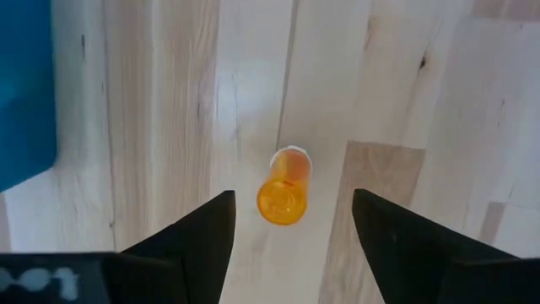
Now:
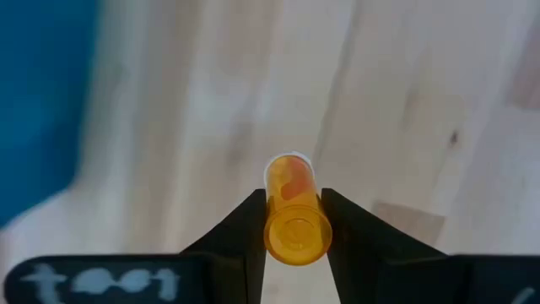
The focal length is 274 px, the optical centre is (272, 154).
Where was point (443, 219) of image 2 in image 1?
[423, 152]
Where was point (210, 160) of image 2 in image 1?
[181, 121]
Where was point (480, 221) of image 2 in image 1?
[461, 150]
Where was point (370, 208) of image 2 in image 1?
[345, 150]
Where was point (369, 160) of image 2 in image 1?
[338, 100]
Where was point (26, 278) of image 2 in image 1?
on the gripper
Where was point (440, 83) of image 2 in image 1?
[400, 6]
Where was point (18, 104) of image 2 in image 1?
out of view
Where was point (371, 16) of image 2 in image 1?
out of view
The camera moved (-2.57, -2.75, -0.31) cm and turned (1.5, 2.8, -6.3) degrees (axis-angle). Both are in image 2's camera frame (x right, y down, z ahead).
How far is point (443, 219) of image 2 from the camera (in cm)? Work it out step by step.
In image 1: (423, 152)
Lens distortion: small
With the camera's turn undone = (423, 152) rotated by (-1.5, -2.8, 6.3) degrees = (405, 175)
Parallax in y = 175 − 219 = -44 px
Pixels from centre = 175 − 154 = 21 px
Depth = (focal length × move down − pixels from centre × move ahead) ÷ parallax = (274 × (-2.75) − 21 × (-0.31)) ÷ (-44) = (-753.5 − (-6.51)) ÷ (-44) = -746.99 ÷ (-44) = 17.0 cm
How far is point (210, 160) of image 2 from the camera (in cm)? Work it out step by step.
In image 1: (181, 121)
Lens distortion: small
With the camera's turn undone = (181, 121) rotated by (-1.5, -2.8, 6.3) degrees = (170, 117)
Parallax in y = 117 − 160 = -43 px
Pixels from centre = 117 − 154 = -37 px
Depth = (focal length × move down − pixels from centre × move ahead) ÷ parallax = (274 × (-2.75) − (-37) × (-0.31)) ÷ (-43) = (-753.5 − 11.47) ÷ (-43) = -764.97 ÷ (-43) = 17.8 cm
